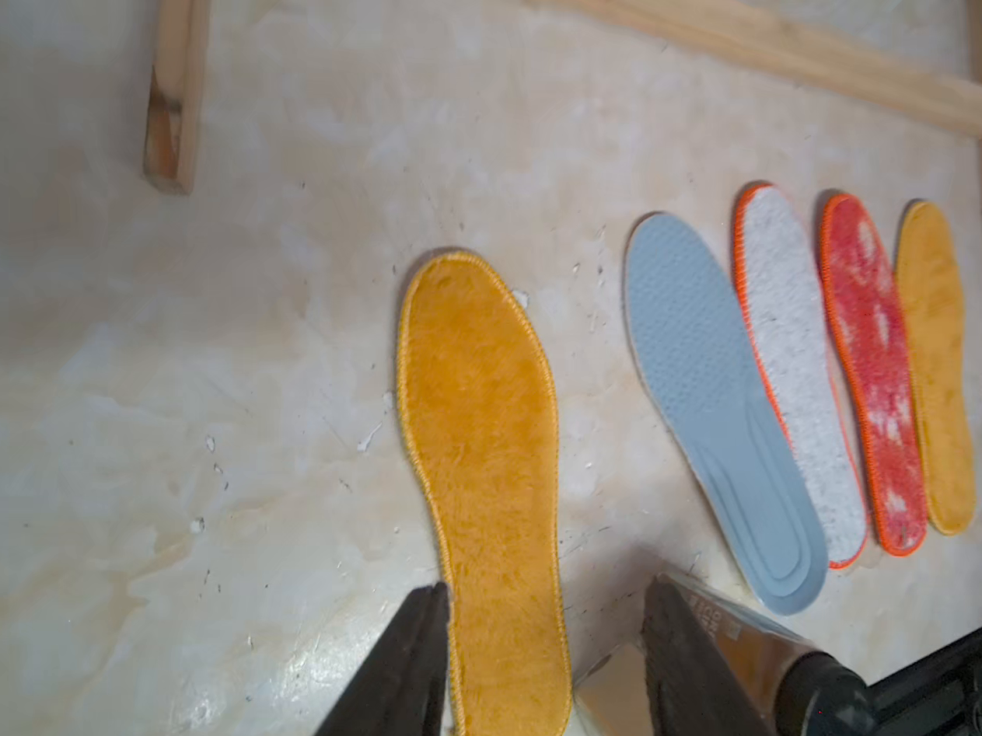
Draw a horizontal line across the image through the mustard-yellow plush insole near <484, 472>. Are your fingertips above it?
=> No.
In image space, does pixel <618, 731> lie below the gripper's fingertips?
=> Yes.
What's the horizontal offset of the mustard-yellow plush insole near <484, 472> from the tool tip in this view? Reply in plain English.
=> Roughly 0.026 m to the left for the mustard-yellow plush insole near <484, 472>.
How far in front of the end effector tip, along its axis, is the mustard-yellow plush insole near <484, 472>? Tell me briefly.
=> Looks like 0.137 m.
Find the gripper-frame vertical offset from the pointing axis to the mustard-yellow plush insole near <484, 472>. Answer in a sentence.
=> The up/down offset of the mustard-yellow plush insole near <484, 472> from the tool axis, in gripper coordinates, is 0.091 m down.
